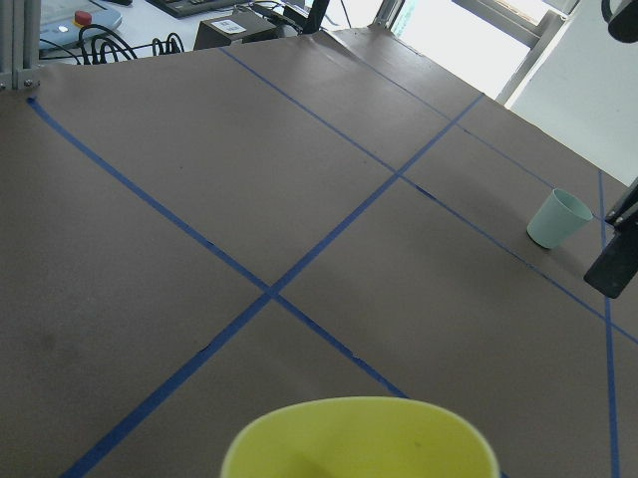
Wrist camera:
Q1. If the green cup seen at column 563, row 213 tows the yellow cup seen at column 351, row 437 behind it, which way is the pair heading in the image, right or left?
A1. Right.

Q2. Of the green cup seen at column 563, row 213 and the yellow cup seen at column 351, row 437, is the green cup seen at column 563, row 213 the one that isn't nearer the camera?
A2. Yes.

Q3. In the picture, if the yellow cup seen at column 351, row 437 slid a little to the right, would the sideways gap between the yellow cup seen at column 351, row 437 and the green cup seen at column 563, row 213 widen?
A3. No.

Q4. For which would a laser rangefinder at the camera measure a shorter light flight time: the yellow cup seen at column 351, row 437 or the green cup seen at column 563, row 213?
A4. The yellow cup.

